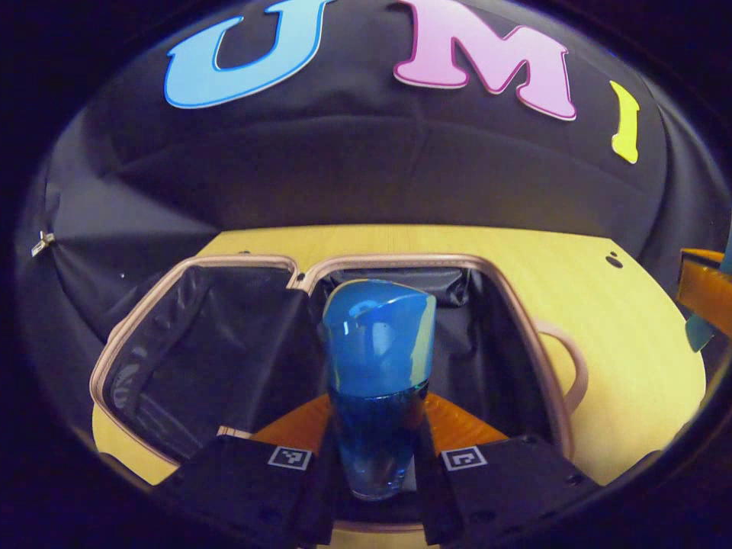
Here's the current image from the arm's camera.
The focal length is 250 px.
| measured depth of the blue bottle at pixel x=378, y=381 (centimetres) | 9 |
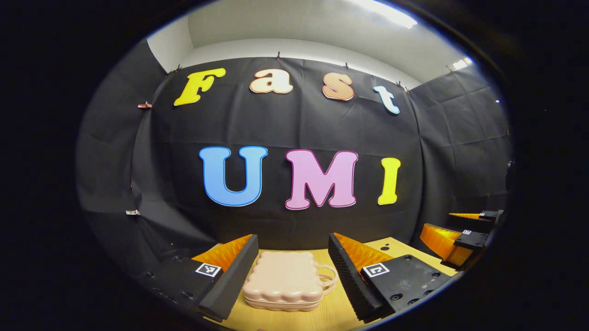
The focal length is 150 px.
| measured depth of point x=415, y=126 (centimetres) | 76 |
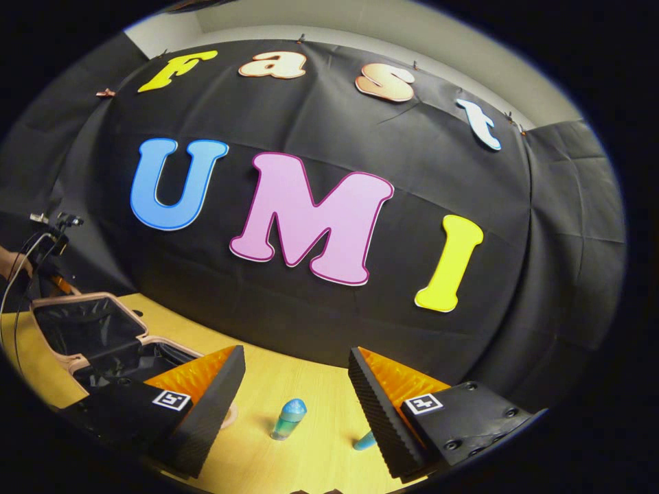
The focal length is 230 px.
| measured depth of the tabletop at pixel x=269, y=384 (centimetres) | 43 |
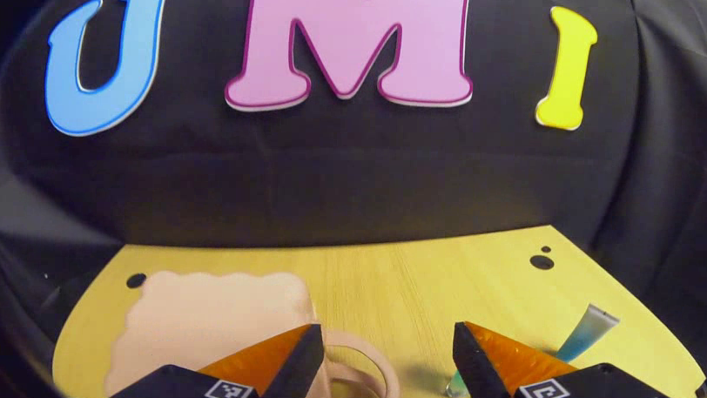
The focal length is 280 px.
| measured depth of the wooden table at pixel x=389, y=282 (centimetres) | 47 |
